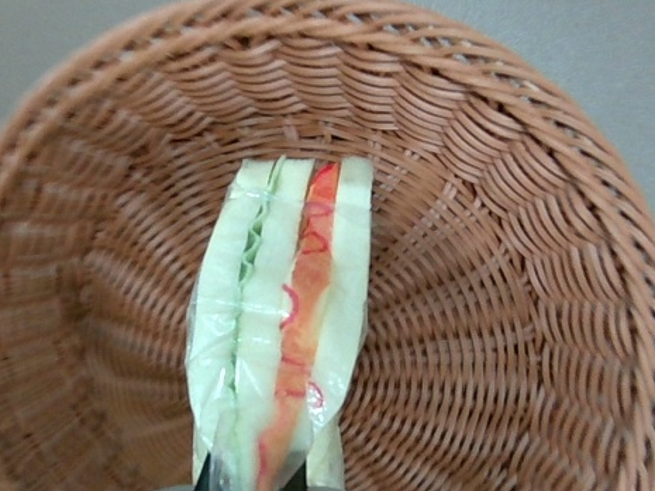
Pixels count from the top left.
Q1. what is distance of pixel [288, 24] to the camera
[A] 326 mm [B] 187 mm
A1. [B] 187 mm

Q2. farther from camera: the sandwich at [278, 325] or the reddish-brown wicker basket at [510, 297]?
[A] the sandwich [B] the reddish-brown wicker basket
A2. [B] the reddish-brown wicker basket

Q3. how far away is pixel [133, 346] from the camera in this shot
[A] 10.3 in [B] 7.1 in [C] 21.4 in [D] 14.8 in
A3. [A] 10.3 in

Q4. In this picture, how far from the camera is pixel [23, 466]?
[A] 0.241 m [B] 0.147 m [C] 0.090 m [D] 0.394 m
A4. [A] 0.241 m

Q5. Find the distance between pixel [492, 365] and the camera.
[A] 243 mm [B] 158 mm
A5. [A] 243 mm

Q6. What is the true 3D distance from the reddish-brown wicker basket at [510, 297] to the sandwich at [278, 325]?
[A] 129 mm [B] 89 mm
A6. [A] 129 mm

